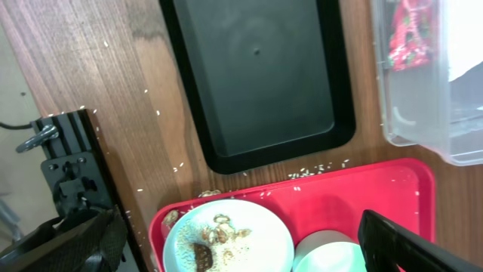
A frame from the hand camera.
How far the fingers are from the tub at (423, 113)? Reply in plain English.
=> Distance from the claw tips to the tub is estimated at 10.8 in.
How far does the hand need to go straight ahead to be even with the black tray at (256, 75)? Reply in plain English.
=> The along-axis distance from the fingertips to the black tray at (256, 75) works out to 9.7 in.
How far does the red tray at (362, 188) sit from the gripper fingertips? Reply in plain English.
=> The distance separating the red tray at (362, 188) from the fingertips is 12.6 in.
Is the gripper going to be short of the black mount even after moving 16 in in the direction it points?
=> No.
To center the gripper on the black tray at (256, 75), go left or right? Reply in plain English.
=> The side of the gripper that the black tray at (256, 75) is on is the right.
What advance is still needed to bring the fingertips level with the plate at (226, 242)? Reply in plain English.
=> Only counting the approach direction, the plate is forward of the fingertip plane by 7.1 in.
The plate sits on which side of the fingers, left or right? Reply in plain English.
=> The plate is positioned to the gripper's left.
gripper to the black mount: go left or go right? Reply in plain English.
=> Relative to the end effector, the black mount falls on the left.
